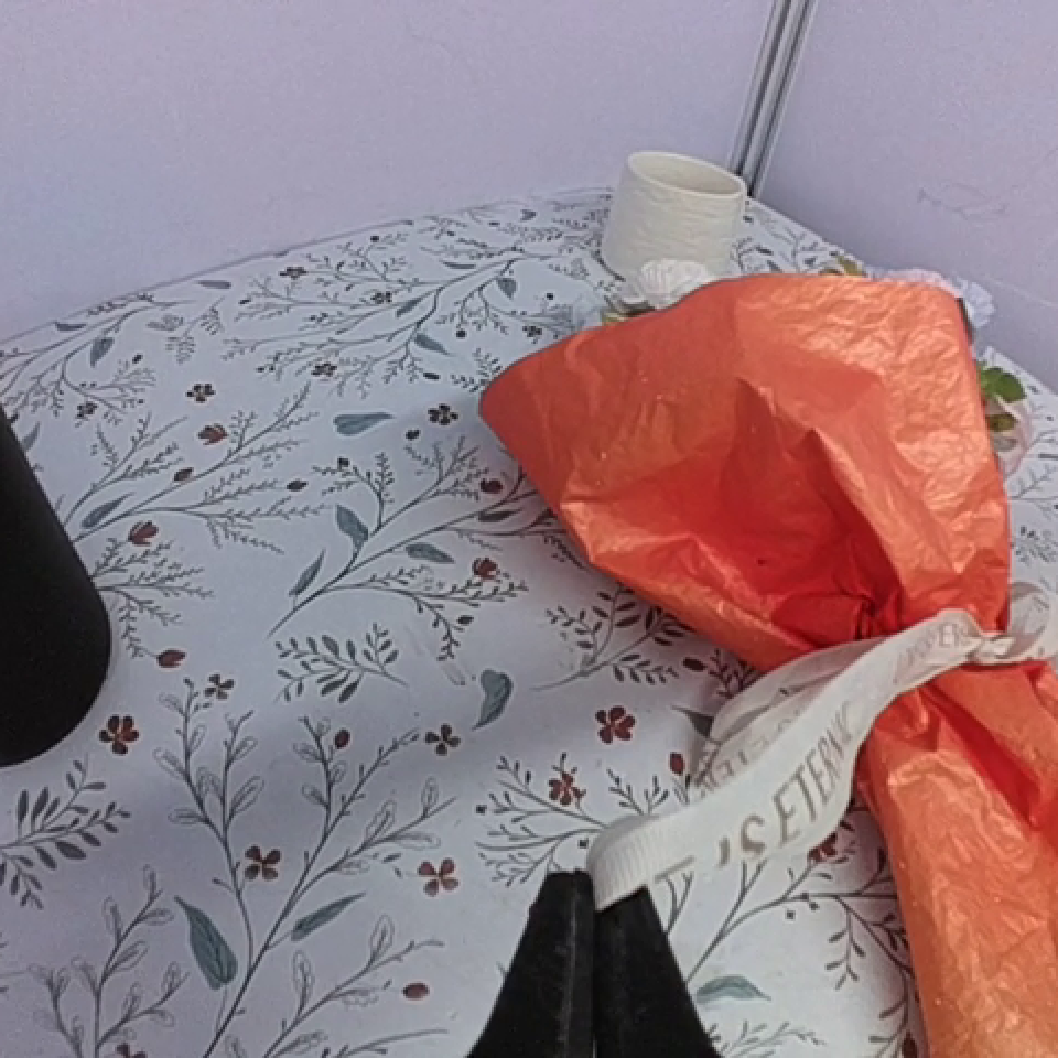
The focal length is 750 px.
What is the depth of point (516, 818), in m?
0.26
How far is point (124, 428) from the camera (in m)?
0.35
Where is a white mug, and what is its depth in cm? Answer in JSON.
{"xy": [677, 208], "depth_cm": 49.5}
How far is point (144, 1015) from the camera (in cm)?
17.7
